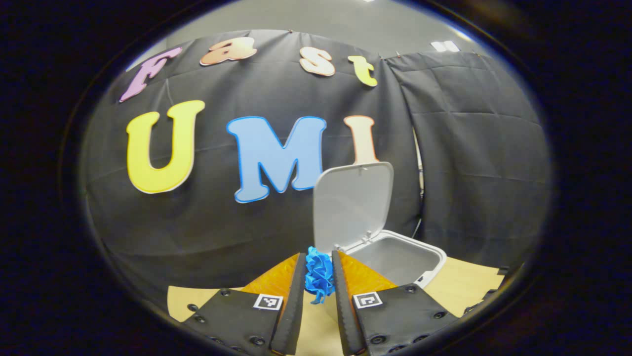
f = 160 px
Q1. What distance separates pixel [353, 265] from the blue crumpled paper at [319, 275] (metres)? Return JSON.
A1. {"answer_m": 0.035}

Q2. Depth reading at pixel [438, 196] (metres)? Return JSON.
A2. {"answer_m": 0.658}

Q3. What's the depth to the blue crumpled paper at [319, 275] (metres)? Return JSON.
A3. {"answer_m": 0.123}

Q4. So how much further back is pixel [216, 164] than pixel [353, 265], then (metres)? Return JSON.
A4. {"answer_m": 0.324}

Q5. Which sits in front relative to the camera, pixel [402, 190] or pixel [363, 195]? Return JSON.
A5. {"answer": "pixel [363, 195]"}

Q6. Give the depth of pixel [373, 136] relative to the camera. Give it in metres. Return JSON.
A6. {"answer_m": 0.774}

